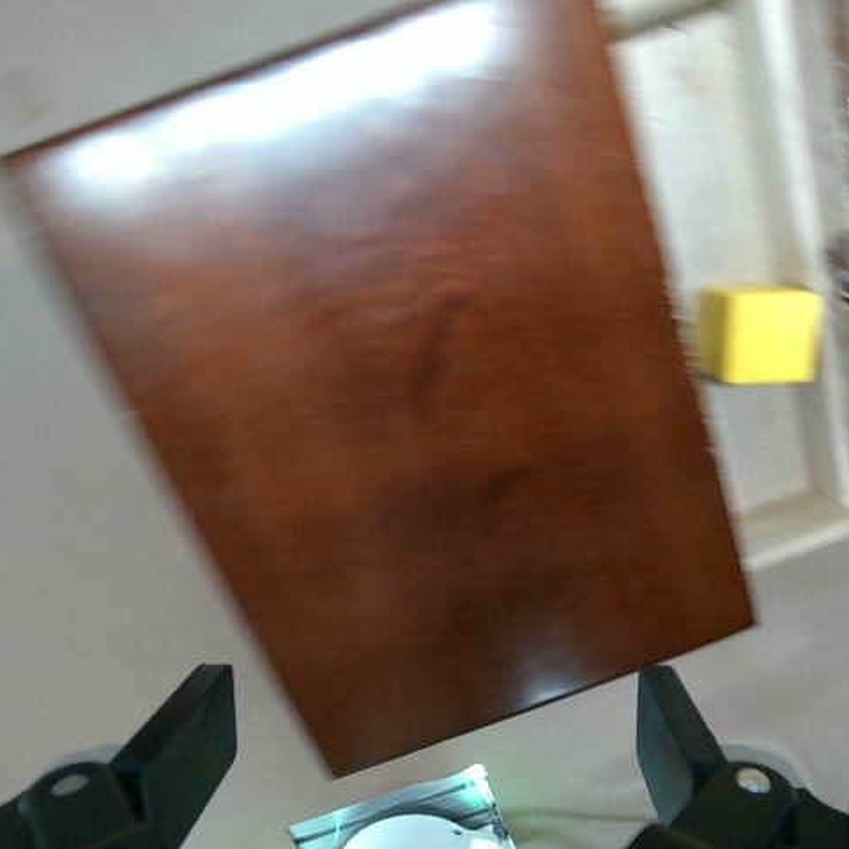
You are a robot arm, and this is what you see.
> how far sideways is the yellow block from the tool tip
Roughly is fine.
8 inches right.
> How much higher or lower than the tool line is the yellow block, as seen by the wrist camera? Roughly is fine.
4 inches up.
